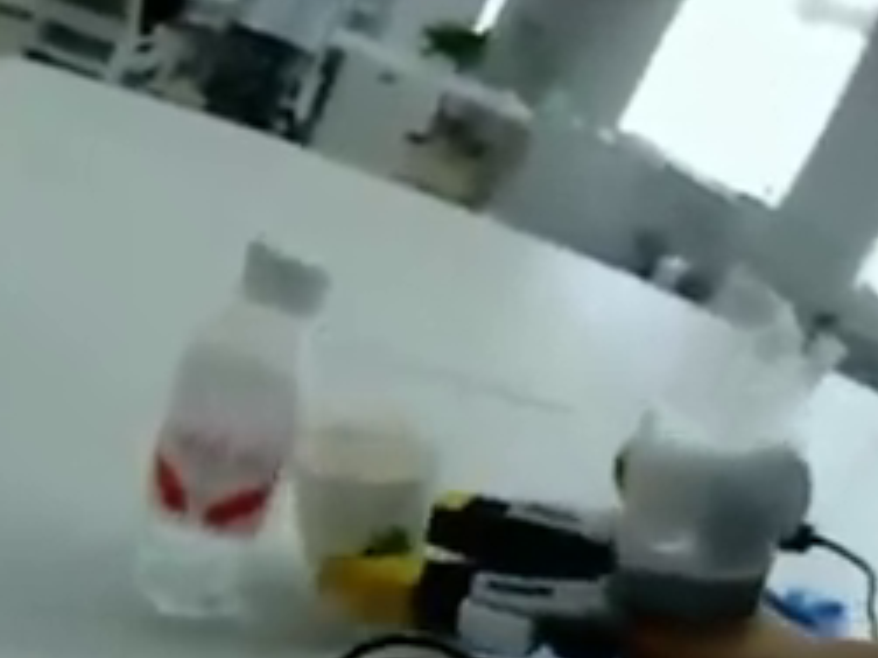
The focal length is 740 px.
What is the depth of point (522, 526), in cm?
35.3
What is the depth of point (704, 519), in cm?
26.5
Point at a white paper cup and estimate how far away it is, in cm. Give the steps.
Position in the image: (362, 470)
Edges: (365, 421), (365, 551)
Apparent span = 551 − 421 = 130 px
Actual span ≈ 5.9 cm
Depth = focal length × actual span ÷ apparent span = 740 × 5.9 ÷ 130 = 33.6 cm
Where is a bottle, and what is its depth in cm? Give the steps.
Position in the image: (236, 393)
Edges: (164, 413), (292, 450)
Apparent span = √((292 − 164)² + (450 − 413)²) = 133 px
Actual span ≈ 5.1 cm
Depth = focal length × actual span ÷ apparent span = 740 × 5.1 ÷ 133 = 28.4 cm
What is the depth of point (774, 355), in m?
1.370
